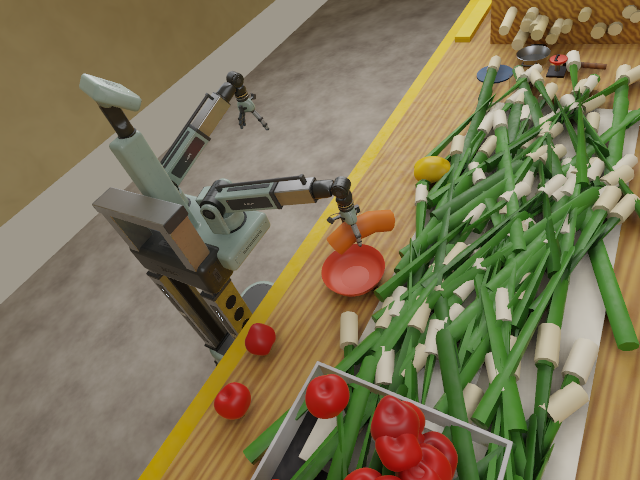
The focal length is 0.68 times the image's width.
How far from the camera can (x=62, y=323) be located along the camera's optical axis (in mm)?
3293

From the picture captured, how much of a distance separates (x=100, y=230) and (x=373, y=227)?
3188 millimetres

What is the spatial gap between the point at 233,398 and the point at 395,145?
152.5cm

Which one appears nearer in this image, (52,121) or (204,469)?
(204,469)

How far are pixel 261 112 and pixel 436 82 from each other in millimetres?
2495

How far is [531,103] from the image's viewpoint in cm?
219.1

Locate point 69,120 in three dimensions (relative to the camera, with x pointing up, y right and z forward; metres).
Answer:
(1.302, -2.730, 4.794)

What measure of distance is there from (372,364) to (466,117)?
1535mm

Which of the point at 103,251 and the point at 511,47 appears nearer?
the point at 511,47

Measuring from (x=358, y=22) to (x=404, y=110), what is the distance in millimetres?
3691

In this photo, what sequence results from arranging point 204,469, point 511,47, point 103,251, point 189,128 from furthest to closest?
point 103,251 → point 511,47 → point 189,128 → point 204,469

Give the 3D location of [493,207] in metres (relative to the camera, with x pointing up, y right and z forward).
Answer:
(0.131, 0.702, 1.779)

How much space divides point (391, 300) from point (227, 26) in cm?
604.8

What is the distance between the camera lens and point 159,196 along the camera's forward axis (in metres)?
1.70

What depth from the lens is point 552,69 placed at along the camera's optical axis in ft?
8.02

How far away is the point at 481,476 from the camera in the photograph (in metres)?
1.18

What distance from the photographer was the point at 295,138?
4228 mm

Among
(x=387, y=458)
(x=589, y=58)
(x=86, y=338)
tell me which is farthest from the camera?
(x=86, y=338)

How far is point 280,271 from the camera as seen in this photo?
311.2 centimetres

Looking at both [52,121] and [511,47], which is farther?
[52,121]

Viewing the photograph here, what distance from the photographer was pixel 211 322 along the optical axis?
7.820 feet

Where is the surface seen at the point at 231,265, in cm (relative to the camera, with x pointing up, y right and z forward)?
(-10.2, -35.5, 176.4)

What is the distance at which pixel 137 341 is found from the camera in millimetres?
2998
